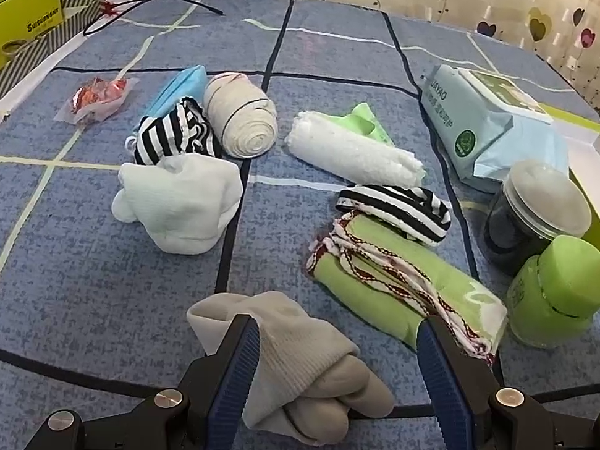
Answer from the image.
**After the wrist spins the camera half a turn around its viewing axis, where would the cream roll seen at (242, 116) be relative to the red wrapper: left or right?**
left

**Going straight to the red wrapper from the white towel roll seen at (353, 150), does the wrist move toward the image's left or right side?**
left

**If a robot used the white towel roll seen at (353, 150)'s position as its estimate of where the cream roll seen at (242, 116) is, which way would that estimate be off in the image, right or left?**
right

**A person stands in front of the camera, facing it. Which of their hands, left or right, is nearer to the folded green towel seen at (400, 286)?**
left

**Pushing the folded green towel seen at (400, 286) from its left side in the image, would it travel toward the edge or the middle of the photo?**
the edge

